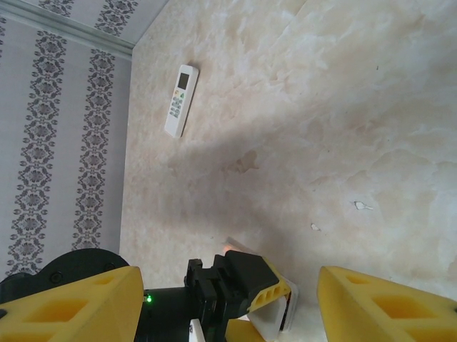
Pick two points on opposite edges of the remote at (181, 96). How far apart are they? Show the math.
Actual span ≈ 12.8 cm
Edges: (171, 135), (190, 66)
Apparent span = √((190 - 171)² + (135 - 66)²) = 72 px
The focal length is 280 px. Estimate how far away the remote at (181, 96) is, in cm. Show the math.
Distance from the camera = focal length · actual span / apparent span = 280 · 12.8 / 72 = 49.8 cm
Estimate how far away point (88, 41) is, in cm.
81.9
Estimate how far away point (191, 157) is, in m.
0.48
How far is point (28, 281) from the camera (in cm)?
14.8
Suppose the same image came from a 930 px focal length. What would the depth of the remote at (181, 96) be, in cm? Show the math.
Distance from the camera = focal length · actual span / apparent span = 930 · 12.8 / 72 = 165.3 cm
